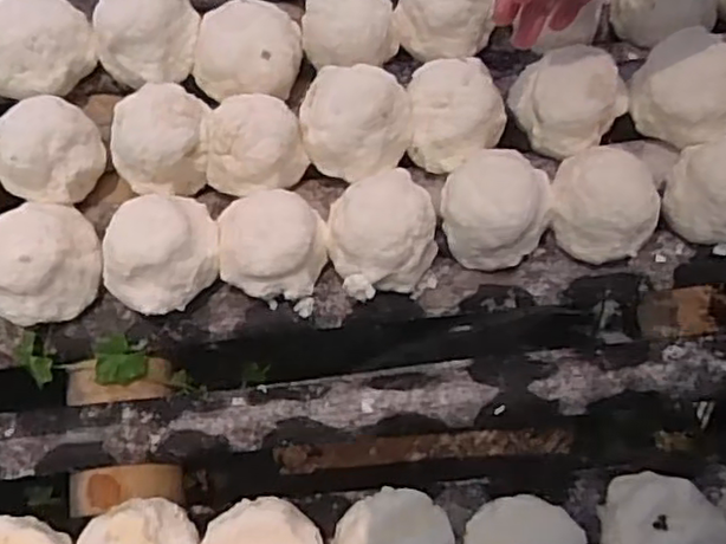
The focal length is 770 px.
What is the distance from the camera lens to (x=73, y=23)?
533 millimetres

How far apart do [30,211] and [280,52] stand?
19.0cm

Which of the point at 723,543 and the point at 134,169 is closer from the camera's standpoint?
the point at 723,543

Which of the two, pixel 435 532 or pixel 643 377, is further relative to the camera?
pixel 643 377

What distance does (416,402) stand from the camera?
1.595 ft

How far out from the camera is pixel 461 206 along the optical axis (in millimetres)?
468

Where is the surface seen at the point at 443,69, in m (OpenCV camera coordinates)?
(0.052, -0.131, 0.498)

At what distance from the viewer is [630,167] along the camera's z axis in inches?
18.50

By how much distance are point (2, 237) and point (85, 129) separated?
0.088m

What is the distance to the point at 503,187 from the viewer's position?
1.506 ft

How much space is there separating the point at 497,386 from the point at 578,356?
5.6 centimetres

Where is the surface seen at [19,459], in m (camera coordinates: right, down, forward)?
(-0.217, 0.118, 0.487)

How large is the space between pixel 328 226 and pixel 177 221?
0.316 feet

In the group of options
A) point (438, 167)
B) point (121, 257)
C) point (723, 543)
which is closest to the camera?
point (723, 543)

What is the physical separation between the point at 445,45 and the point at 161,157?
20.4 centimetres

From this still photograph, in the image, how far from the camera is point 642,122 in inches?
20.19

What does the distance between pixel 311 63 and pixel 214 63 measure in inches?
2.74

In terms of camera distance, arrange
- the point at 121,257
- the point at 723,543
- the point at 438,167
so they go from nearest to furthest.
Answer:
1. the point at 723,543
2. the point at 121,257
3. the point at 438,167

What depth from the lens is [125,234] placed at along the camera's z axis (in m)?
0.468

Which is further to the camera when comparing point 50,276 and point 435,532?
point 50,276

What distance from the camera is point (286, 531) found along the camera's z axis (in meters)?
0.424

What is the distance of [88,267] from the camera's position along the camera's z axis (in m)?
0.492

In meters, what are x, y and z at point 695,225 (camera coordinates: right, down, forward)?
(0.209, -0.029, 0.484)
